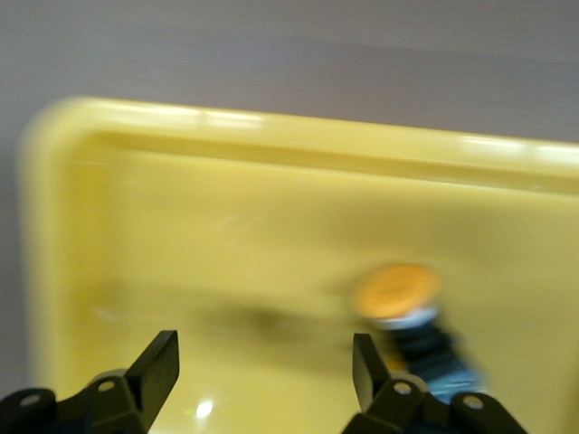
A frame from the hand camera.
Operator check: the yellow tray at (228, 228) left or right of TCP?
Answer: The yellow tray? left.
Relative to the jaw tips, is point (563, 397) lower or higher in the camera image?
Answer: Point (563, 397) is lower in the camera image.
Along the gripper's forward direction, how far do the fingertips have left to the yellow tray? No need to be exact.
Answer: About 4 cm.
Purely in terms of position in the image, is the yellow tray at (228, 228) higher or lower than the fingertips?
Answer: The yellow tray at (228, 228) is higher in the image.
